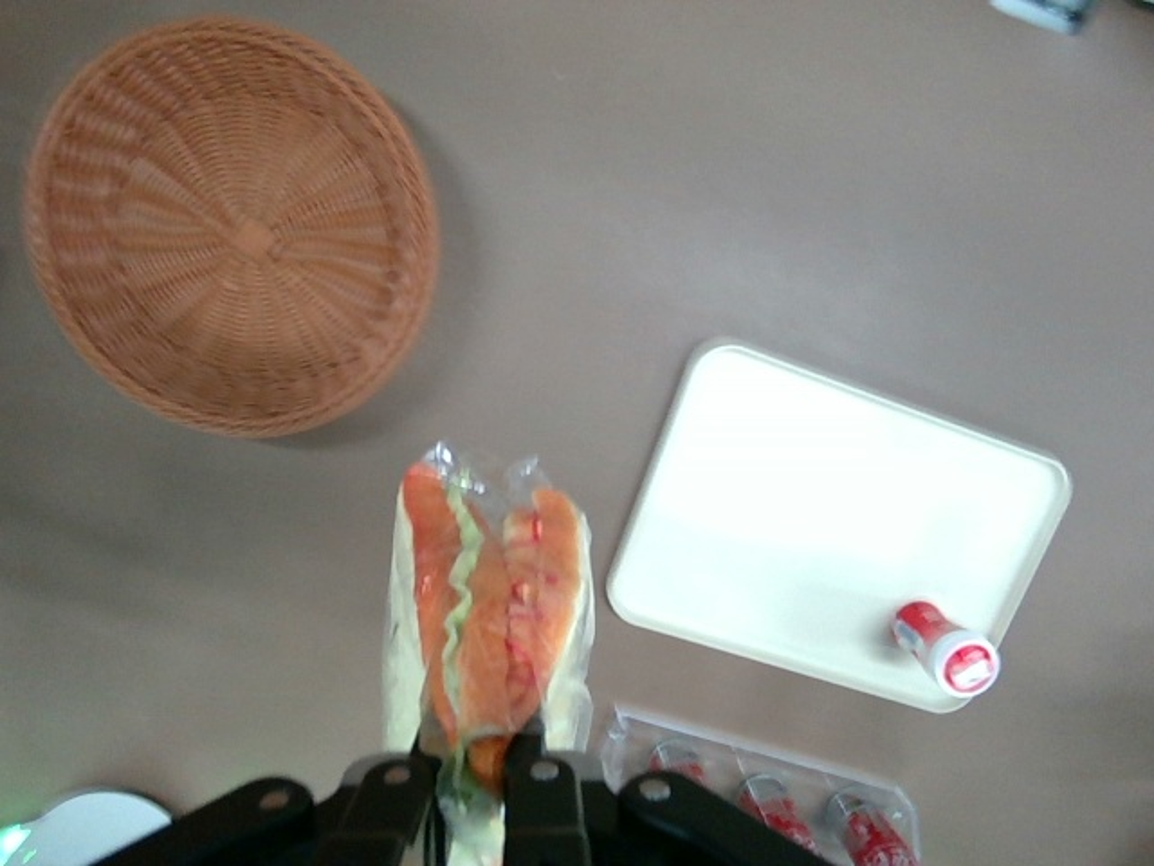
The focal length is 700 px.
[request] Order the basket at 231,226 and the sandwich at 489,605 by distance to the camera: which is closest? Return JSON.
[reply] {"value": "sandwich"}
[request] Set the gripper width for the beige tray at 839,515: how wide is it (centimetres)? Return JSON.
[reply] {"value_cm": 26.6}
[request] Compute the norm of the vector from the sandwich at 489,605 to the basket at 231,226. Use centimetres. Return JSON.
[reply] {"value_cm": 50.0}
